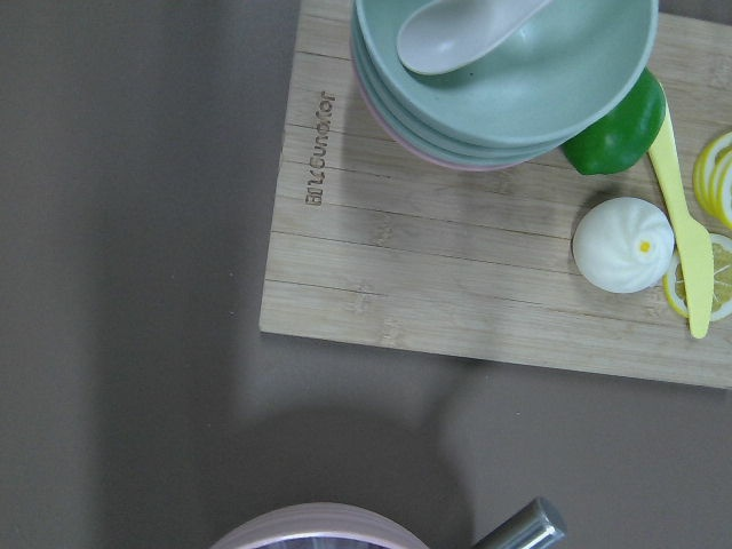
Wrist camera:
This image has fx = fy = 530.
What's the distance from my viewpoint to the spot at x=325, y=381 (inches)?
14.0 inches
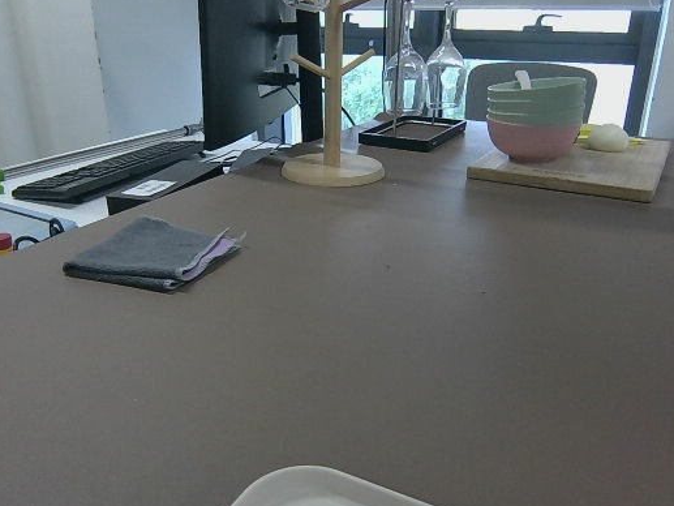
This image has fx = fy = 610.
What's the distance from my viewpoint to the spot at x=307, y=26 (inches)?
40.2 inches
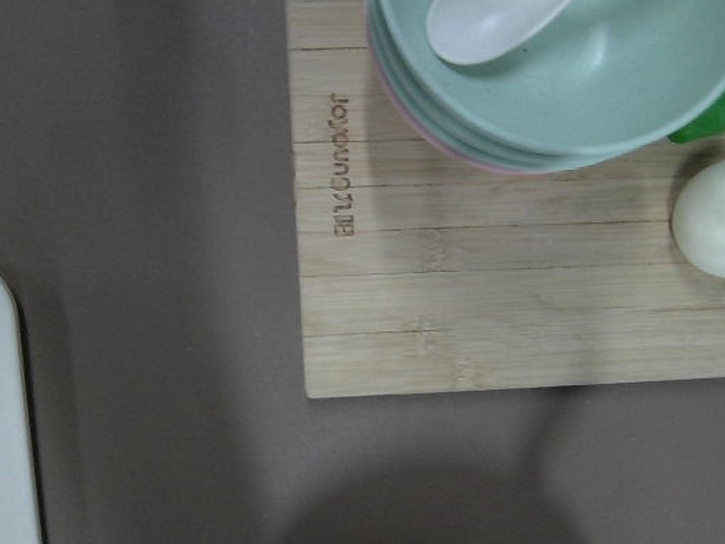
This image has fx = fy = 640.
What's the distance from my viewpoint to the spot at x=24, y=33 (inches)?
12.5 inches
